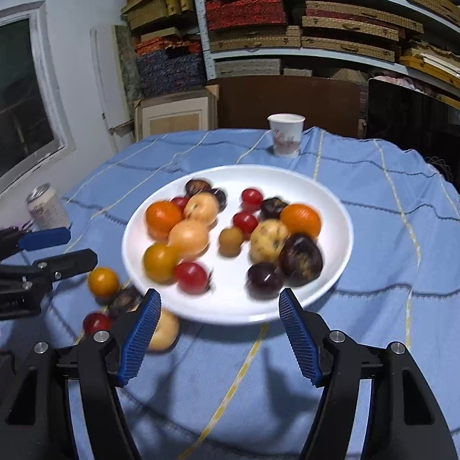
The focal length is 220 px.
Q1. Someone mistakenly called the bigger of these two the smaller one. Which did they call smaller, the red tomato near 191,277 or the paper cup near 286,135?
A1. The paper cup

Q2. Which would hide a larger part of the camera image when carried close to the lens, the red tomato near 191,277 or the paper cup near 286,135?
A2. The paper cup

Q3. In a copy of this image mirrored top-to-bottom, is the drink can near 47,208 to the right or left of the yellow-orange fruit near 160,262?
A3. Left

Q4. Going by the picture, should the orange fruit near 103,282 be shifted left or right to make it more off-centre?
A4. Left

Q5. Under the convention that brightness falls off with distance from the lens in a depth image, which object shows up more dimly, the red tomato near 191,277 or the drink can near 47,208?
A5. The drink can

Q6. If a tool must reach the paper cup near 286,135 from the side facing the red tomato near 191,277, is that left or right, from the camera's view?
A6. Left

